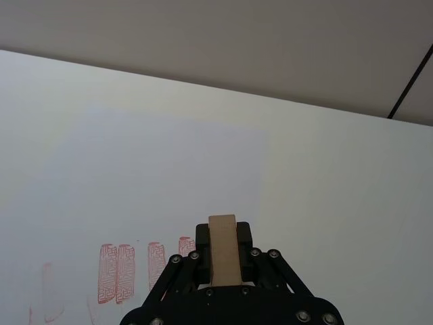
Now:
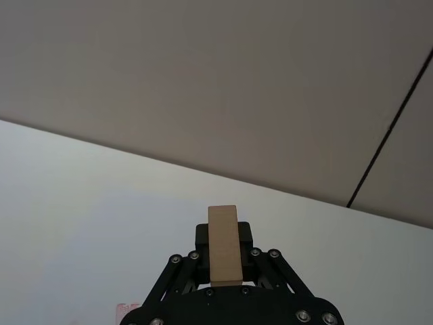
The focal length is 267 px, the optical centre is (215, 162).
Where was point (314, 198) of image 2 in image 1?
[345, 109]
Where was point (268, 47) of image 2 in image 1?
out of view
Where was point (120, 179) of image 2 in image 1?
[102, 98]
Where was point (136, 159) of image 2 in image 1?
[122, 76]
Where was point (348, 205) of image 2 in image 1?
[389, 116]
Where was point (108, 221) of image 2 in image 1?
[87, 145]
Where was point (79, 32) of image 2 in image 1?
out of view
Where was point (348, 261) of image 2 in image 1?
[393, 180]
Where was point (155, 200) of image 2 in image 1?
[145, 120]
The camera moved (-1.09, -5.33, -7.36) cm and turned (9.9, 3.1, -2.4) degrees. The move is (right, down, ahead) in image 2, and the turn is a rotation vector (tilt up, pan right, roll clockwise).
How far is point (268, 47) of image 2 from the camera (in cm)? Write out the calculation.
Match in image 1: out of view, so can't triangulate
Estimated depth ≈ 28.4 cm
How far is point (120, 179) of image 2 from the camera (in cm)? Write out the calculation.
Match in image 1: (102, 98)
Lens distortion: small
Corrected for the turn = (102, 98) rotated by (-9.9, -3.1, 2.4) degrees = (90, 139)
Parallax in y = 139 - 179 = -40 px
Pixels from centre = 139 - 162 = -23 px
Depth = (focal length × move down - pixels from centre × move ahead) / parallax = (267 × (-5.33) - (-23) × (-7.36)) / (-40) = (-1423.11 - 169.28) / (-40) = -1592.39 / (-40) = 39.8 cm
